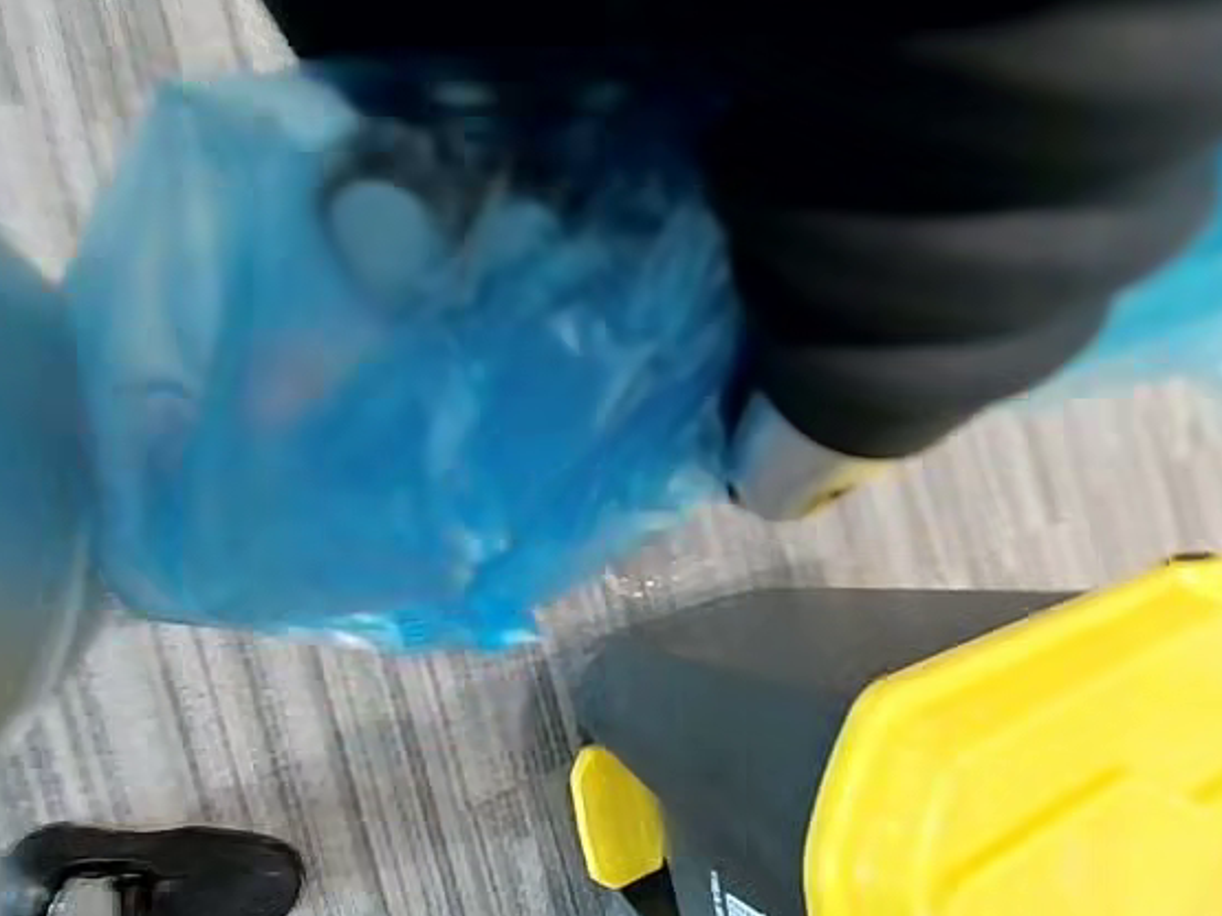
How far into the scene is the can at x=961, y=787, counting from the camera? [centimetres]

about 27.0cm

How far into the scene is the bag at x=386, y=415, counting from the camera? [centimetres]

about 7.9cm

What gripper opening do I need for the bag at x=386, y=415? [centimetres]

about 7.7cm

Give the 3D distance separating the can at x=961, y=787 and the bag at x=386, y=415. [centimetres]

about 28.5cm

